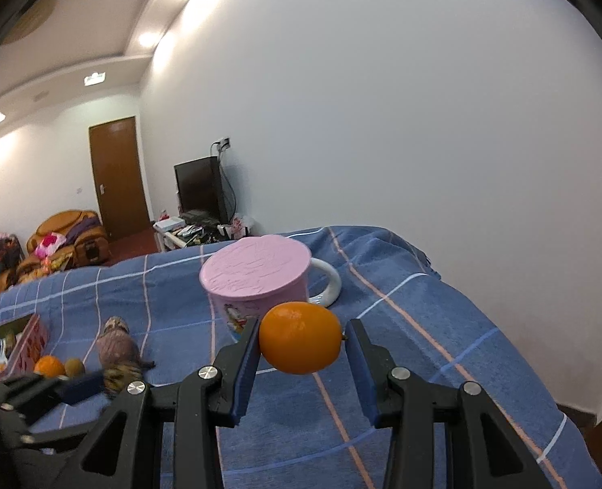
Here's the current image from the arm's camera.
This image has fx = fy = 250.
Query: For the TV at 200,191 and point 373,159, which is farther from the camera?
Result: the TV at 200,191
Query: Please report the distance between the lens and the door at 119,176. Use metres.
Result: 3.256 m
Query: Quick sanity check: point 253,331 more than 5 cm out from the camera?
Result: yes
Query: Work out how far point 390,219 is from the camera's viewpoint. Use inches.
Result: 34.3 in
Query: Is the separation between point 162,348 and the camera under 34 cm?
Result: yes
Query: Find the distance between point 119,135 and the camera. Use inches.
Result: 121.0 in
